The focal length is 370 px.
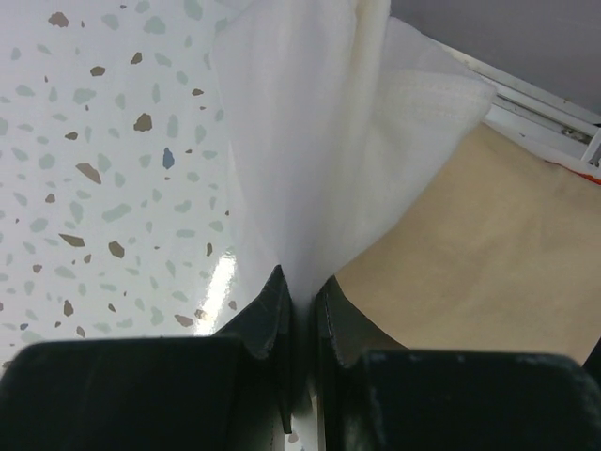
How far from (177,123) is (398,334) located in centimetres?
27.1

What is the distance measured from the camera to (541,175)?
0.281m

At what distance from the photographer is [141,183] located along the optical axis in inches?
14.08

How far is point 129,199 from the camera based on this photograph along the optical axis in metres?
0.362

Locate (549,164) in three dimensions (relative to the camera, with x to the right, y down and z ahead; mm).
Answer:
(190, -52, 287)

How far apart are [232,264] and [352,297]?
0.146m

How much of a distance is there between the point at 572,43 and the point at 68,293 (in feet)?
1.645

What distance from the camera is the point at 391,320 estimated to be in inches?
11.37

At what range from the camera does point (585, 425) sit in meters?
0.029

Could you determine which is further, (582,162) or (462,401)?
(582,162)

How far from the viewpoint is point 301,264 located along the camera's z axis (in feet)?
0.428

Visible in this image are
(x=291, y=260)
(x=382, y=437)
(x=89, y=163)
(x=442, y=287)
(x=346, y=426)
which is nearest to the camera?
(x=382, y=437)

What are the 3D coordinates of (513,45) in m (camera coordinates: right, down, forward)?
(0.166, -0.150, 0.294)

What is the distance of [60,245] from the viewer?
37.5cm

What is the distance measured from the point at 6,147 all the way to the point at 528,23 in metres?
0.457

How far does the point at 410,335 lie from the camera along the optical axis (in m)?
0.291

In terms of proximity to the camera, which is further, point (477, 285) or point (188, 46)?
point (188, 46)

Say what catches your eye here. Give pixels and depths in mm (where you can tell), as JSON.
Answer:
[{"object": "tan t-shirt", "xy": [488, 243], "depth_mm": 282}, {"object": "off-white t-shirt", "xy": [310, 141]}]
